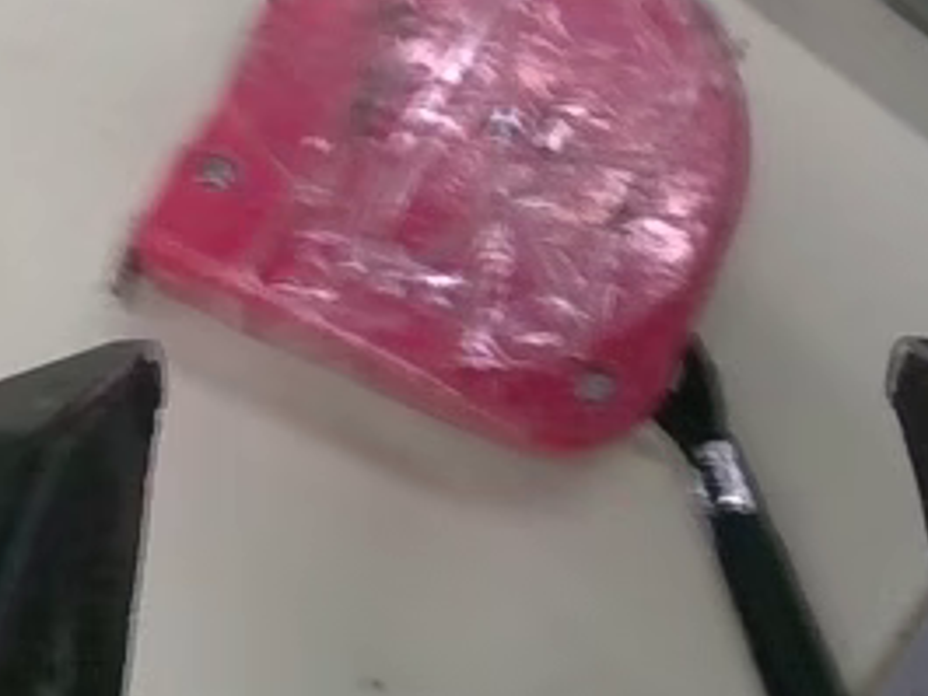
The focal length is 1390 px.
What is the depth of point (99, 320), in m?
0.154
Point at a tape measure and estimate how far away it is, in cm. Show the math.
Location: (464, 159)
Opposite edges: (243, 51), (719, 264)
Size in the image = √((719 − 243)² + (264 − 51)²) = 521 px
Physical size ≈ 5.5 cm
Distance from the camera = focal length × physical size / size in the image = 1390 × 5.5 / 521 = 14.7 cm
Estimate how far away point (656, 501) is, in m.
0.155
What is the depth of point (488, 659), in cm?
14.8
